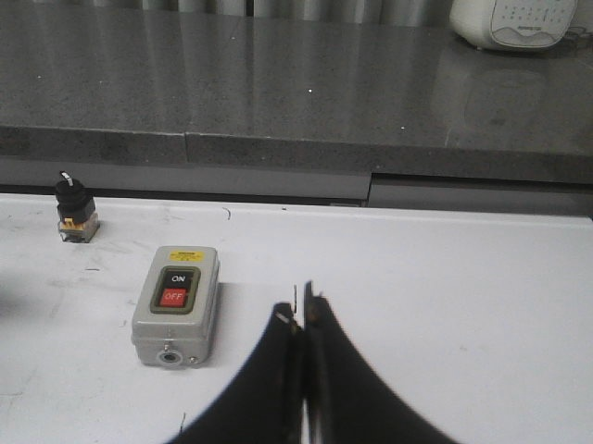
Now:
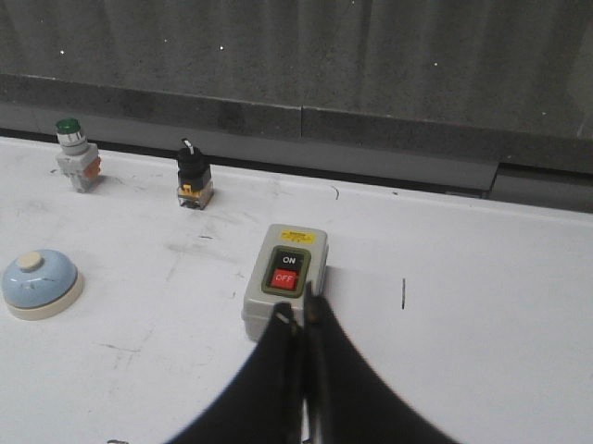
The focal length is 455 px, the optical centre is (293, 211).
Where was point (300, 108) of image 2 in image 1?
[183, 134]
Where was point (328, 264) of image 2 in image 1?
[221, 280]
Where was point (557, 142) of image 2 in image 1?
[414, 151]
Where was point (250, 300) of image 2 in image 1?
[139, 322]
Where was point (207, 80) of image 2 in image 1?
[85, 112]
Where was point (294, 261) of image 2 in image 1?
[183, 279]
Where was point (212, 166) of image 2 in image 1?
[97, 198]
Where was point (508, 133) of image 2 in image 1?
[373, 146]
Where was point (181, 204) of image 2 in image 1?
[63, 239]
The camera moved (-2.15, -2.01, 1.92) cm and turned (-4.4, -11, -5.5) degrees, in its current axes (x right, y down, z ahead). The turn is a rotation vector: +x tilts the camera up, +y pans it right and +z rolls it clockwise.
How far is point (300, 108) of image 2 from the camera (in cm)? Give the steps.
In image 1: (183, 134)
Lens distortion: small
With the camera's turn undone = (183, 134) rotated by (4.4, 11, 5.5) degrees = (281, 94)
Disparity in x = 281 - 300 = -19 px
Pixels from centre = 281 - 293 = -12 px
Depth = (focal length * move right - pixels from centre * move ahead) / disparity = (455 * (-2.15) - (-12) * 1.92) / (-19) = (-978.25 - (-23.04)) / (-19) = -955.21 / (-19) = 50.3 cm
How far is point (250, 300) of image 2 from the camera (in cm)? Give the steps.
In image 1: (139, 322)
Lens distortion: small
With the camera's turn undone = (139, 322) rotated by (4.4, 11, 5.5) degrees = (225, 271)
Disparity in y = 271 - 300 = -29 px
Pixels from centre = 271 - 211 = 60 px
Depth = (focal length * move down - pixels from centre * move ahead) / disparity = (455 * (-2.01) - 60 * 1.92) / (-29) = (-914.55 - 115.2) / (-29) = -1029.75 / (-29) = 35.5 cm
